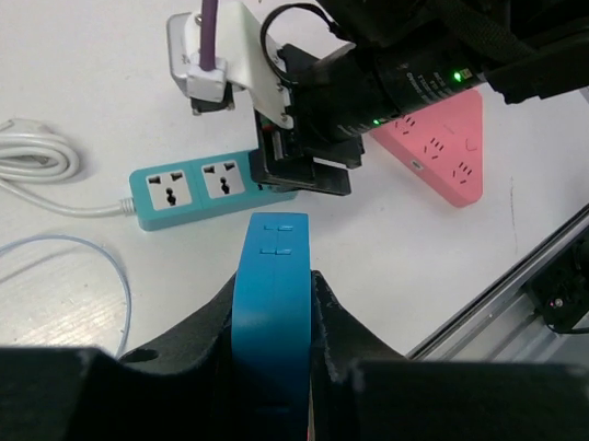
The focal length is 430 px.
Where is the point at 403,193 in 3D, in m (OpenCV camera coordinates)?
(0.123, -0.031, 0.483)

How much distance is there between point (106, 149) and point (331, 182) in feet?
0.743

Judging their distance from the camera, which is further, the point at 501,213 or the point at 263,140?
the point at 501,213

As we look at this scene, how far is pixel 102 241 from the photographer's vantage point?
1.254 ft

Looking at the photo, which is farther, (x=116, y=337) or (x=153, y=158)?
(x=153, y=158)

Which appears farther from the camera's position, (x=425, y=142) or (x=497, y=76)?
(x=425, y=142)

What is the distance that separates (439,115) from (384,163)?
8.1 cm

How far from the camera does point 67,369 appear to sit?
33 millimetres

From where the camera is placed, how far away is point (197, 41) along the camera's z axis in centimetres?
22.4

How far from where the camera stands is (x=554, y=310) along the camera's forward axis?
47.5cm

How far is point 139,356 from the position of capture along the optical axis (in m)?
0.075

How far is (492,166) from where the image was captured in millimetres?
531

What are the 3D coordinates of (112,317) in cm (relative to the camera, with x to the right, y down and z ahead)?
(-15.6, 8.3, 36.6)

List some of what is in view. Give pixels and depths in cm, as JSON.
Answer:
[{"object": "flat blue plug", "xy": [274, 334], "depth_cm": 8.9}, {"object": "teal power strip", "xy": [208, 185], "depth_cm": 39.2}]

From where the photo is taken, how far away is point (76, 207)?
38.5 centimetres

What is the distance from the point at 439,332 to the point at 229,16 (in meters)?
0.364

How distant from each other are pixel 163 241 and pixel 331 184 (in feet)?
0.565

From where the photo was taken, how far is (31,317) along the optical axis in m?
0.349
